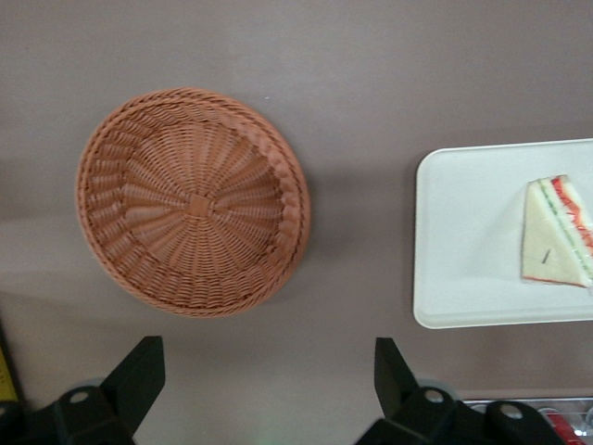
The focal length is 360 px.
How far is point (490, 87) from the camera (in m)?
0.44
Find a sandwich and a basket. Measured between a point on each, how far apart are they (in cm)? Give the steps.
Sandwich: pixel (555, 246), depth ≈ 44.1 cm
Basket: pixel (193, 201), depth ≈ 47.9 cm
Gap across the image ≈ 46.1 cm
Depth gap = 47.9 - 44.1 = 3.8 cm
Distance = √(gap across the image² + depth gap²) = √(46.1² + 3.8²) = 46.3 cm
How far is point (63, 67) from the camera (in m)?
0.45
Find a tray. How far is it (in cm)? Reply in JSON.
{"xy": [463, 269], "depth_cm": 51.6}
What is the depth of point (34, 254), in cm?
52.6
